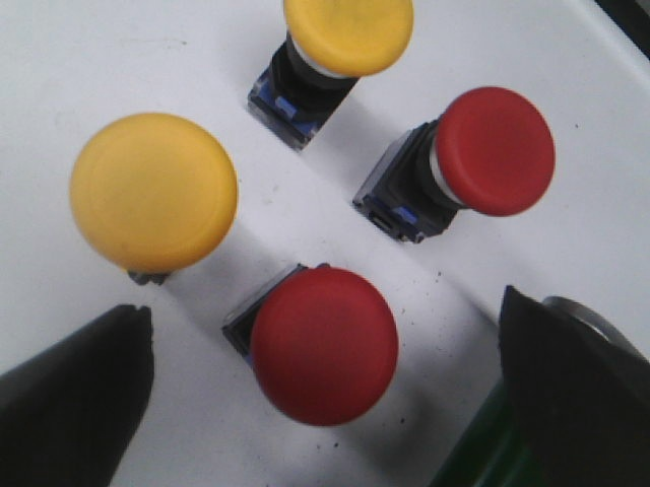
i need the depth for point [443, 286]
(Unit: metres)
approximately 0.219 meters
Point [508, 310] from point [595, 285], distance, in metres?
approximately 0.164 meters
Work out how far point [443, 286] is from point [276, 144]. (Unit: metres)
approximately 0.095 meters
